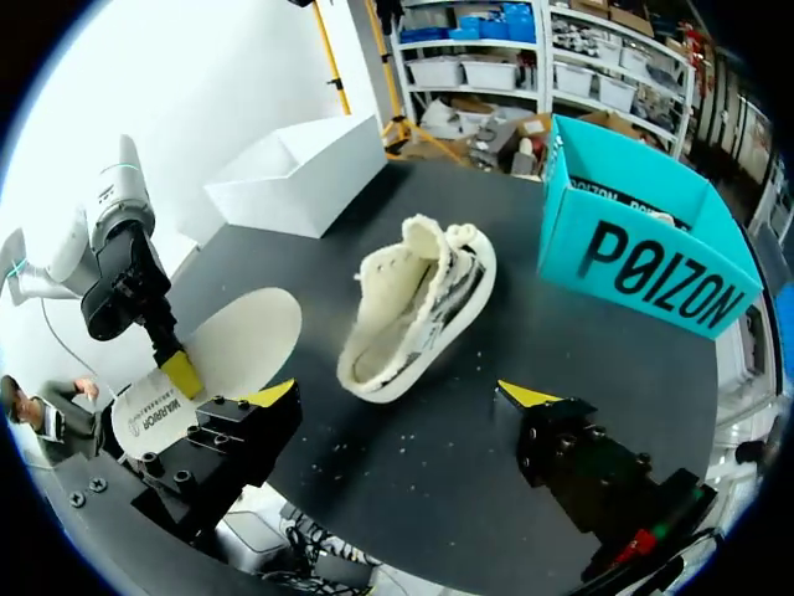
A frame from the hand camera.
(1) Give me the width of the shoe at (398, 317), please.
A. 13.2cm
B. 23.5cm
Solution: A
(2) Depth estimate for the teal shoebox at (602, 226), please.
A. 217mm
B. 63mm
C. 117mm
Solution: A
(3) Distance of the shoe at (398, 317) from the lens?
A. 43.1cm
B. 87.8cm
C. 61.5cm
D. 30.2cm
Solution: D
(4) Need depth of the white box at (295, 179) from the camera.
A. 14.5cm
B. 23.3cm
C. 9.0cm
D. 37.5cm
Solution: D
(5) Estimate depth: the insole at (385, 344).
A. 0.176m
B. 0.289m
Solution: B
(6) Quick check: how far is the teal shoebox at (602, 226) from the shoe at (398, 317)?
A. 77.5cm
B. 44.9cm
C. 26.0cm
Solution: C
